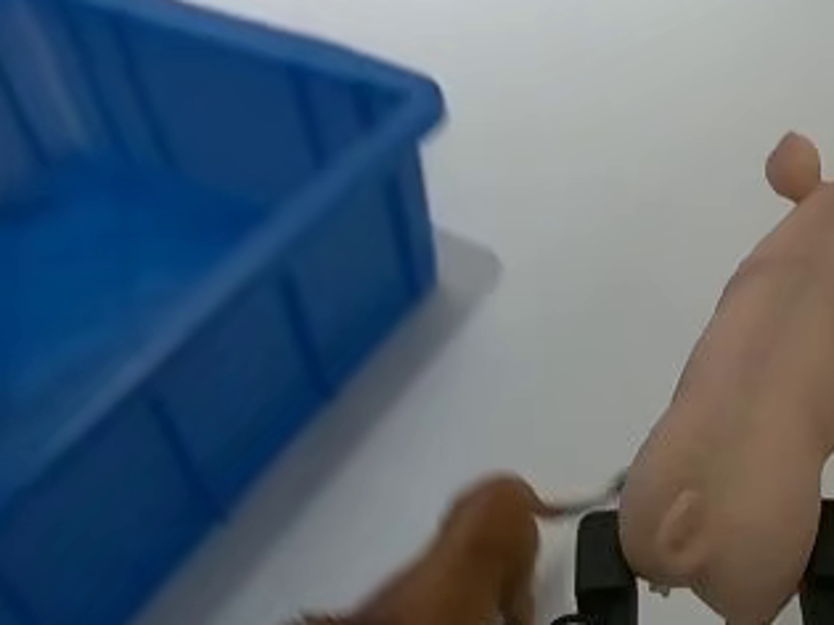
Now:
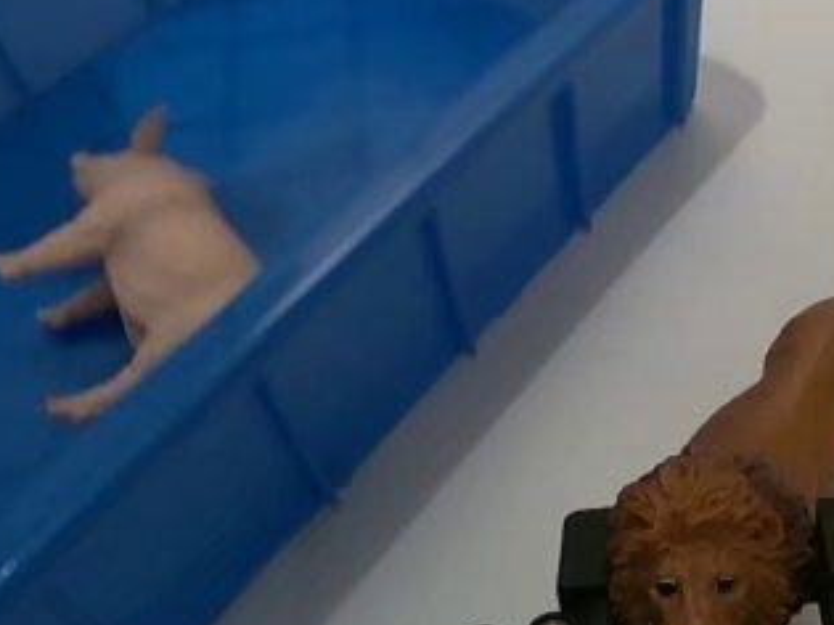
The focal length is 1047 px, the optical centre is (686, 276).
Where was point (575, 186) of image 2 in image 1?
[314, 358]
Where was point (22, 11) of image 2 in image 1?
out of view
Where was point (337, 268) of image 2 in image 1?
[63, 452]
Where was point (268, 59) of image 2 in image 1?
[41, 276]
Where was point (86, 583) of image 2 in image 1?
out of view
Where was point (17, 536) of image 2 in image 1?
out of view
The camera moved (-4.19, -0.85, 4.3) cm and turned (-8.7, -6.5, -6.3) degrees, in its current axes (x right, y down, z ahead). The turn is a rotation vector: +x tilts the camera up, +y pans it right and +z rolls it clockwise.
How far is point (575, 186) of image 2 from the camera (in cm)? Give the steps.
Same point in image 1: (314, 358)
Lens distortion: small
With the camera's turn undone = (314, 358) rotated by (8.7, 6.5, 6.3) degrees = (445, 165)
Disparity in x = 445 − 575 = -130 px
Pixels from centre = 445 − 686 = -241 px
Depth = (focal length × move right − pixels from centre × move ahead) ÷ disparity = (1047 × (-4.19) − (-241) × 4.3) ÷ (-130) = (-4386.93 − (-1036.3)) ÷ (-130) = -3350.63 ÷ (-130) = 25.8 cm
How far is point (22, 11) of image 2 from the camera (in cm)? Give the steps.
Same point in image 1: out of view, so can't triangulate
Depth ≈ 28.0 cm
